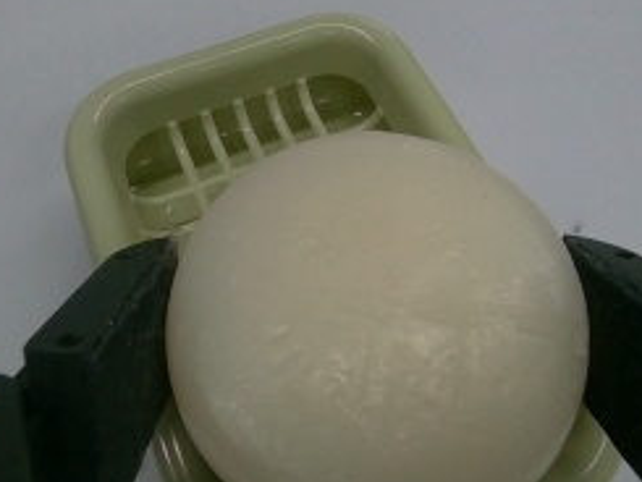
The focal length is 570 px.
d(point (x=150, y=92), point (x=315, y=420)) (metres)	0.094
proximity winner point (x=315, y=420) vs point (x=150, y=92)	point (x=315, y=420)
point (x=365, y=326) depth from viewpoint (metres)	0.073
